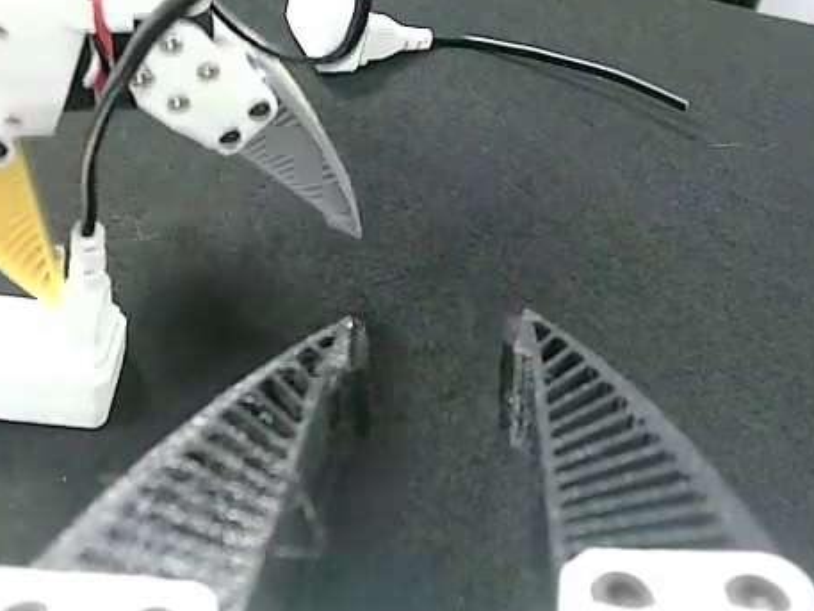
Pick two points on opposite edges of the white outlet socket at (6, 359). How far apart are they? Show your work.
Actual size ≈ 3.3 cm
Edges: (5, 418), (9, 295)
Size in pixels = √((9 - 5)² + (418 - 295)²) = 123 px
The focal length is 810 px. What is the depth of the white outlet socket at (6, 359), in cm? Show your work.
Distance = focal length · actual size / size in pixels = 810 · 3.3 / 123 = 21.7 cm
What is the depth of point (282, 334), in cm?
24.2
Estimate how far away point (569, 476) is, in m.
0.097
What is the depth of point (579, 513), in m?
0.091
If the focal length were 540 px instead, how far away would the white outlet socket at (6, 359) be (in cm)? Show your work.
Distance = focal length · actual size / size in pixels = 540 · 3.3 / 123 = 14.5 cm
